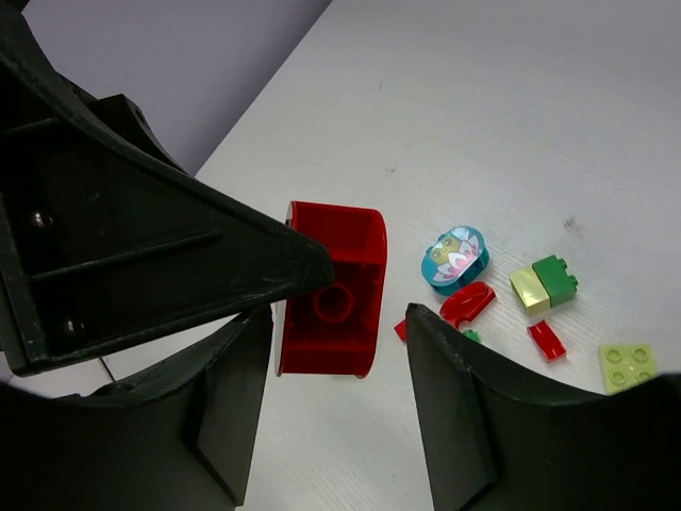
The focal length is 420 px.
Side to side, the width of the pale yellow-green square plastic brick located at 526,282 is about 2cm.
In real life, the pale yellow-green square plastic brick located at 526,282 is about 4cm long.
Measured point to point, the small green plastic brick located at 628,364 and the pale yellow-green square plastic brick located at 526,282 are 9cm apart.
